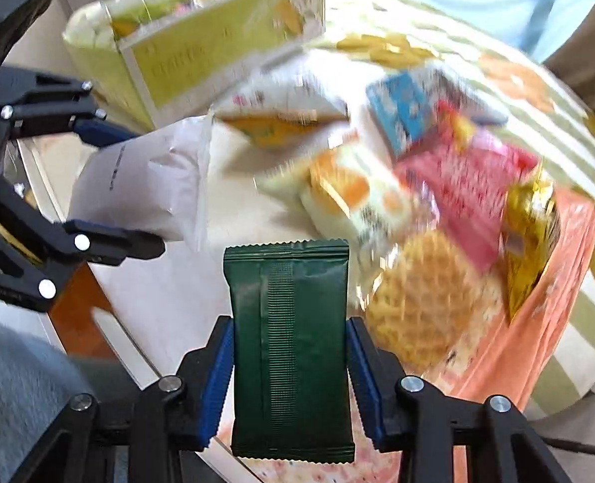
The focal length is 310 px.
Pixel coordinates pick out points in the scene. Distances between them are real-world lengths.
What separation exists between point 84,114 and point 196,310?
6.17 inches

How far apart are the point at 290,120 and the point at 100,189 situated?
0.157 meters

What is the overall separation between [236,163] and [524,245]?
0.265 metres

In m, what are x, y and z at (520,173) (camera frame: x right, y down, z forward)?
(0.177, -0.055, 0.191)

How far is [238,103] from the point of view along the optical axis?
0.758ft

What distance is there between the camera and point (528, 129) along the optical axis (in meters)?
0.557

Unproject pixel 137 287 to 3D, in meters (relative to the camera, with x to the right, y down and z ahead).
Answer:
(-0.130, 0.037, 0.223)

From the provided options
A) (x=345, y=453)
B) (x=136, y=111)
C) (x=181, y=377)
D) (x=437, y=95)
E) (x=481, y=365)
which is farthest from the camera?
(x=136, y=111)

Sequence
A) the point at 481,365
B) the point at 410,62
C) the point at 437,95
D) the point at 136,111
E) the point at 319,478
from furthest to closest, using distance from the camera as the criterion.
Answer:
the point at 410,62 > the point at 136,111 > the point at 437,95 > the point at 481,365 > the point at 319,478

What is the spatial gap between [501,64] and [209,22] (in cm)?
92.8

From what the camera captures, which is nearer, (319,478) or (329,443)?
(329,443)

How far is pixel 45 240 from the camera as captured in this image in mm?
84

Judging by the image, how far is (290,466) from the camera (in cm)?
16.5

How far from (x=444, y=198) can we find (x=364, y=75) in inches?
20.30

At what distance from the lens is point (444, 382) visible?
188mm

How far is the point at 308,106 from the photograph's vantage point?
0.227 meters

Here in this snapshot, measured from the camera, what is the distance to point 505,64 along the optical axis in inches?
26.84

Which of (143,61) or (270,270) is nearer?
(270,270)

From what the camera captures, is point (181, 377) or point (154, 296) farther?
point (154, 296)

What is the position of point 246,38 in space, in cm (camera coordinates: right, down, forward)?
(-5.3, -21.9, 27.4)

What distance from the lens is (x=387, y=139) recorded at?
28.6cm

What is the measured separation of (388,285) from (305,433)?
108 mm

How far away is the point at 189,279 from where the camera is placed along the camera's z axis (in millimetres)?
226
